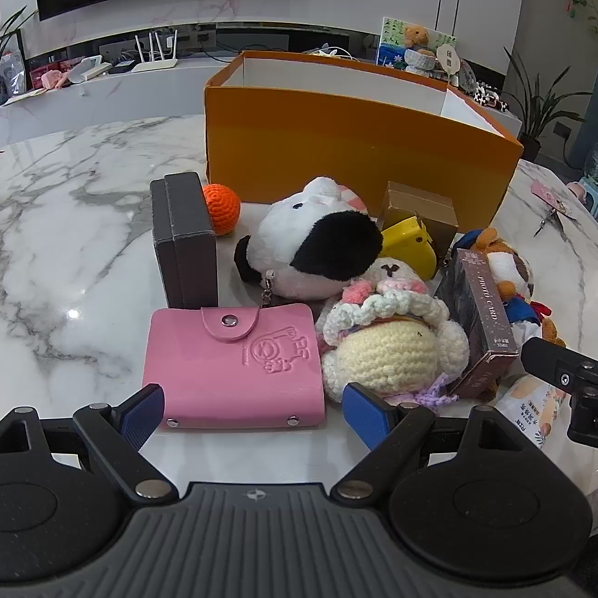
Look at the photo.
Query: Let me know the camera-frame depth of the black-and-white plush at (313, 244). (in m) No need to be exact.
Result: 0.18 m.
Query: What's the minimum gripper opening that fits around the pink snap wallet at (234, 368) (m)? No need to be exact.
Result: 0.10 m.
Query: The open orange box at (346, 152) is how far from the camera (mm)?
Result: 262 mm.
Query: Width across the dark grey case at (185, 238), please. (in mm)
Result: 34 mm.
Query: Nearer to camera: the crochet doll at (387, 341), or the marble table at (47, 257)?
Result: The crochet doll.
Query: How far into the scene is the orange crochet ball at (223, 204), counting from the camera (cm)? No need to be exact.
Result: 25 cm.
